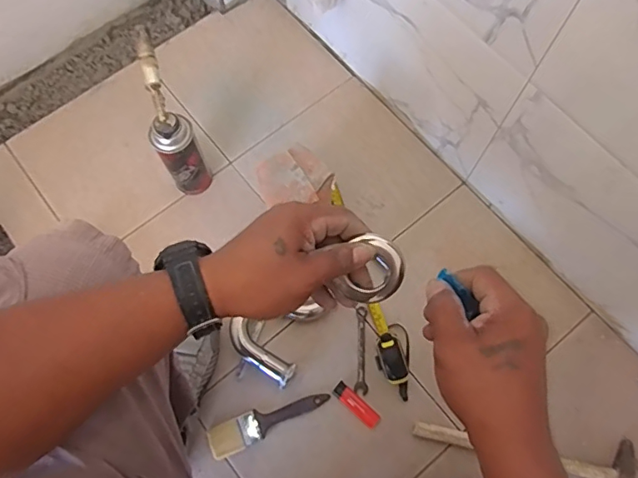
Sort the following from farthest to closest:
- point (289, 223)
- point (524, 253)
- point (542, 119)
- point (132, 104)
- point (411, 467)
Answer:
point (132, 104)
point (524, 253)
point (411, 467)
point (542, 119)
point (289, 223)

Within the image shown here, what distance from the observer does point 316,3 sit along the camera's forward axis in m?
0.822

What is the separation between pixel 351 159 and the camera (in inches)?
36.38

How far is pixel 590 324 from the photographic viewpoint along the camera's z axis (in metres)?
0.845

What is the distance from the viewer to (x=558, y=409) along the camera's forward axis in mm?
797

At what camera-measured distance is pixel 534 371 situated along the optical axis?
1.073 feet

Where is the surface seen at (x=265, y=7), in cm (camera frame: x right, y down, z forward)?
(-11.2, -48.1, 106.8)

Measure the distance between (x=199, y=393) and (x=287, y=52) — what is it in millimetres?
665

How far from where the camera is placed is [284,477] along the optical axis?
2.546ft

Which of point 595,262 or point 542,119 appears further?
point 595,262

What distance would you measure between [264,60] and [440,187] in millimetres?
429

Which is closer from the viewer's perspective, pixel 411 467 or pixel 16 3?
pixel 411 467

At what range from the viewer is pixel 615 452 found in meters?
0.771

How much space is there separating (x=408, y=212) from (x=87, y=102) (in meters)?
0.653

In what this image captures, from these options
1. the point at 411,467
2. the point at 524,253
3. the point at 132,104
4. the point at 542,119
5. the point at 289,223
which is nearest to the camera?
the point at 289,223

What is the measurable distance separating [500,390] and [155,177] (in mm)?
781

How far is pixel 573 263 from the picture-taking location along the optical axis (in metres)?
0.821

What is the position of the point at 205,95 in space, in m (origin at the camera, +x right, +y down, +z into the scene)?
(-0.218, -0.275, 0.984)

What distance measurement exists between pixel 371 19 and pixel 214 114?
13.14 inches

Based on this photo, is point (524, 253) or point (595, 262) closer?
point (595, 262)

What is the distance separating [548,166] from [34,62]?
953mm

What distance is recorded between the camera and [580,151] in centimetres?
65.8

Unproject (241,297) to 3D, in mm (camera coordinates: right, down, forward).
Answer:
(-53, 40, 350)
